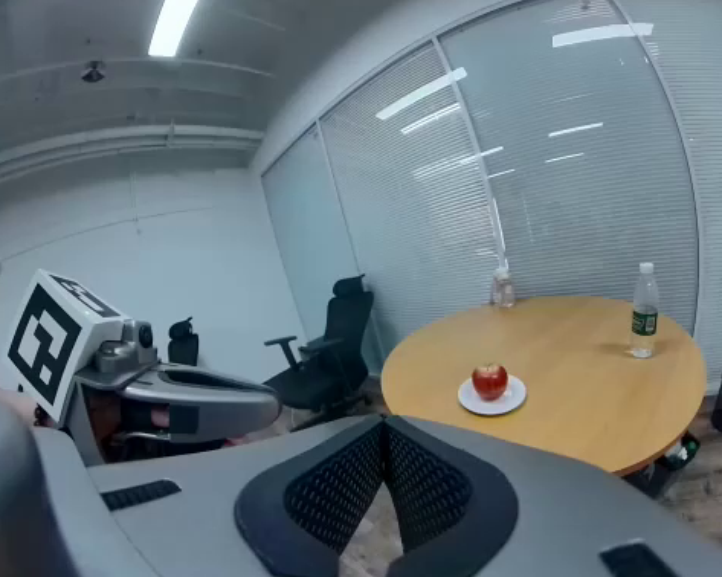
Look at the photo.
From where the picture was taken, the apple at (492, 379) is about 398 millimetres away.
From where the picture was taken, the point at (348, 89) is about 1421 millimetres away.
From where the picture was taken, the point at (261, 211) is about 2478 millimetres away.
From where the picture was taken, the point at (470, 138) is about 1046 millimetres away.
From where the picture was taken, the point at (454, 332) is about 842 millimetres away.
